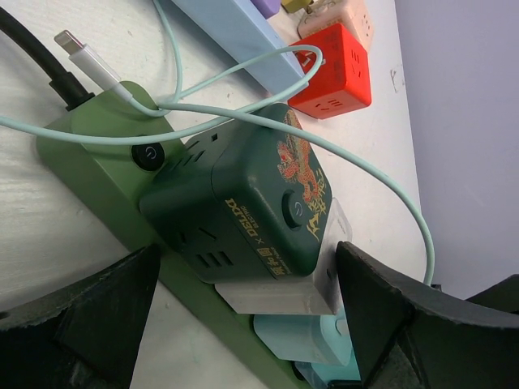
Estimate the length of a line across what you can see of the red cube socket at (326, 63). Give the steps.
Real size ≈ 8.1 cm
Edges: (324, 29), (331, 117)
Size in the image = √((331 − 324)² + (117 − 29)²) = 88 px
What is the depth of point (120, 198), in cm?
13.0
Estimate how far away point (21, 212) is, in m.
0.127
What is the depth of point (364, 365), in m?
0.109
